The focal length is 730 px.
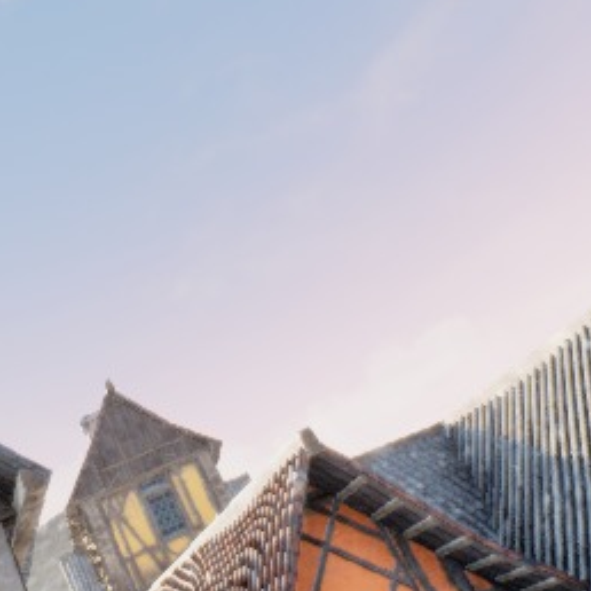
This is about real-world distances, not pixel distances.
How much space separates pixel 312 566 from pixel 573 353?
192 inches

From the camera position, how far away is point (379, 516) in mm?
9144

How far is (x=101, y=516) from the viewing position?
20308mm

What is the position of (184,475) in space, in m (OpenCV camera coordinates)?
(-3.45, 5.46, 21.57)

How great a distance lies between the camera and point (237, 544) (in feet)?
32.3

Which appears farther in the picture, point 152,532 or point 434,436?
point 152,532

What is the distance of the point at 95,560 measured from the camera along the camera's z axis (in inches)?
881

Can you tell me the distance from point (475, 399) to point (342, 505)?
14.6 ft

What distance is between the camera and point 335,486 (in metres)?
9.11

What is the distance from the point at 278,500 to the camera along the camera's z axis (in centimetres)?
876

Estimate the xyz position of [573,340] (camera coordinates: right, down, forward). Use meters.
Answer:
(3.64, 0.66, 11.10)

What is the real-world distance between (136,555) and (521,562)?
13.8 metres

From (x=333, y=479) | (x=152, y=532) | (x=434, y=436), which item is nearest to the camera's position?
(x=333, y=479)

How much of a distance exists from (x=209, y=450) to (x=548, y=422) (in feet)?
43.1

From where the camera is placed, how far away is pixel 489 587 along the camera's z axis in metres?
9.37

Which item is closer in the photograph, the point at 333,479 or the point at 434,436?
the point at 333,479

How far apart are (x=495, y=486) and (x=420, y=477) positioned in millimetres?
1209

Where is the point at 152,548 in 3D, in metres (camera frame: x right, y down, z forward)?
(-4.16, 7.27, 20.25)

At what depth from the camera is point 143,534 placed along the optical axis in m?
20.4

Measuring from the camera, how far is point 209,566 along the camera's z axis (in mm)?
10795

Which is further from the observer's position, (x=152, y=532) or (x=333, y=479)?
(x=152, y=532)

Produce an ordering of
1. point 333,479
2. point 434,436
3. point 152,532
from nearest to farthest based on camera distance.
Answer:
1. point 333,479
2. point 434,436
3. point 152,532

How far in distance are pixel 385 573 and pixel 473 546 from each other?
3.39ft
